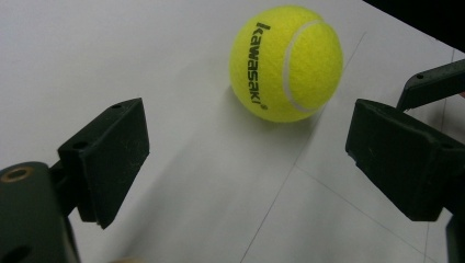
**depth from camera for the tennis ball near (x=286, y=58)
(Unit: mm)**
~116 millimeters

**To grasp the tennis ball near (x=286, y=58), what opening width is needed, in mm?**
~60 millimeters

